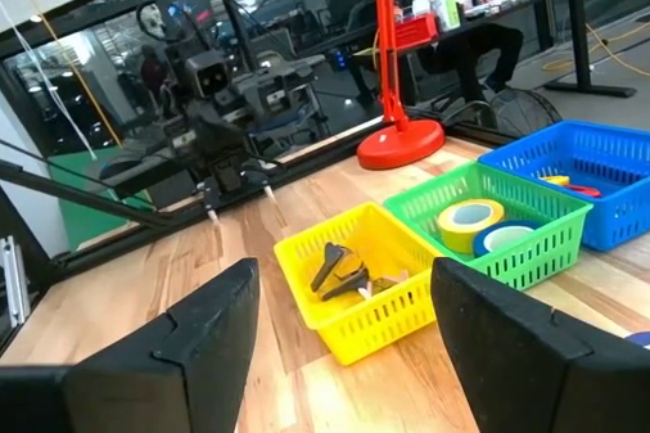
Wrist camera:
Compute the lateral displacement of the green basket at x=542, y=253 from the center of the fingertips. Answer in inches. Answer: right 6 in
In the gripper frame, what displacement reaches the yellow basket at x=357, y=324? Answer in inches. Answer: right 1 in / down 5 in / forward 6 in
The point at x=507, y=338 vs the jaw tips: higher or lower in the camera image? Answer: lower
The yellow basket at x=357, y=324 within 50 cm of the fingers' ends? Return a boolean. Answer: true
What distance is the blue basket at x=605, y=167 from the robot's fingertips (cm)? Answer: 41 cm
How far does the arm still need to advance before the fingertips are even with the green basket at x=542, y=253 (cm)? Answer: 18 cm
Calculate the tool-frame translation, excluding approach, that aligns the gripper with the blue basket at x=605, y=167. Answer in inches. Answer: right 11 in / down 2 in
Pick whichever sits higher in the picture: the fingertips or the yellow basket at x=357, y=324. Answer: the fingertips
